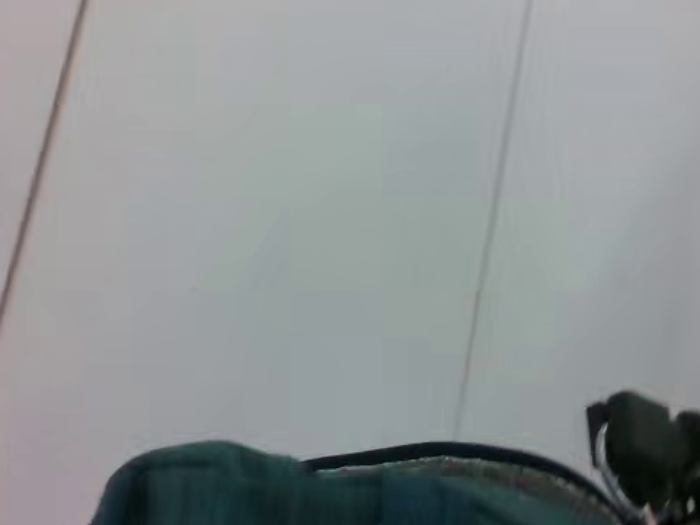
### Does the camera see the surface at (56, 6) at a greater distance than the surface at (393, 23)?
No.

### depth check: the surface at (56, 169) beyond the surface at (462, 407)?
No.

### Along the viewing direction, how far away is the surface at (58, 71)? Tell me briefly.
47.2 cm from the camera.

### Estimate how far from the lens the surface at (170, 157) is. Tell me briefly.
51.4 cm from the camera.

### Is the surface at (307, 304) nearer than 130 cm to the camera or not?
Yes.

